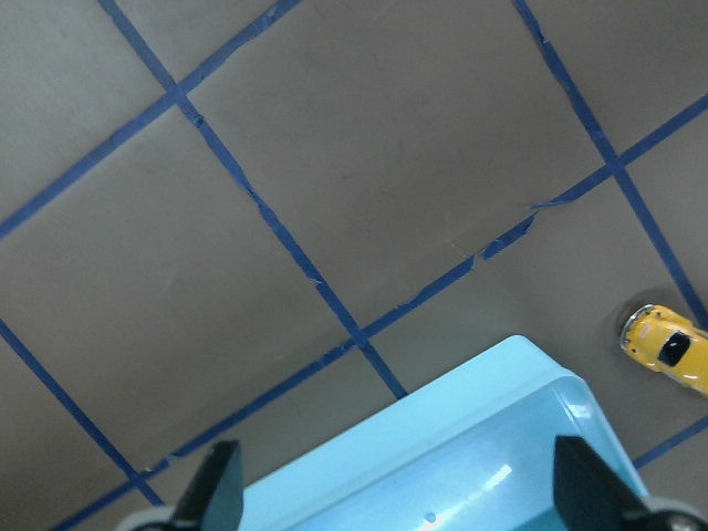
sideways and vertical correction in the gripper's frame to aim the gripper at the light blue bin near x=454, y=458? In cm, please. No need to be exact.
right: 7cm; down: 14cm
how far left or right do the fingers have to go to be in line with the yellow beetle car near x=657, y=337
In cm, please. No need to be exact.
right: 22cm
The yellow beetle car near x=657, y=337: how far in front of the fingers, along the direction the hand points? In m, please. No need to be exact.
approximately 0.23m
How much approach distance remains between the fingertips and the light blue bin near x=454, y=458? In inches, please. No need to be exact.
approximately 11in
